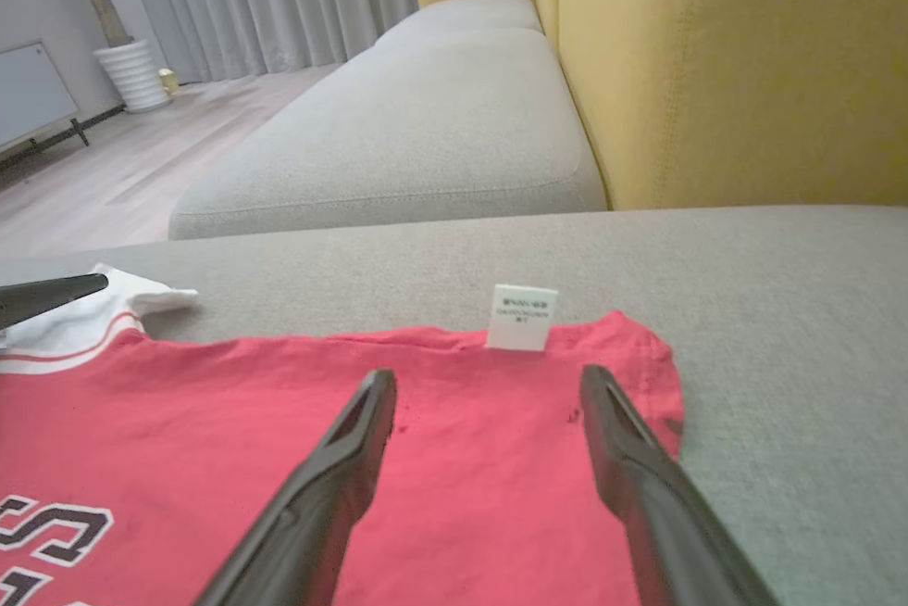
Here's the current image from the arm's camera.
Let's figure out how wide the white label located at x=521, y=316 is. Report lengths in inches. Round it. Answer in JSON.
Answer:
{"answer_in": 1}
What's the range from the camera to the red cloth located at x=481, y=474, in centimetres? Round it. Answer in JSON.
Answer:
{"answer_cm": 18}
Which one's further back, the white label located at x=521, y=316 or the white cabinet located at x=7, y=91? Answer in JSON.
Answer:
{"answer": "white cabinet"}
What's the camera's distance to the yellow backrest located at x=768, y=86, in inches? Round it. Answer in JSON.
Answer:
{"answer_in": 15}
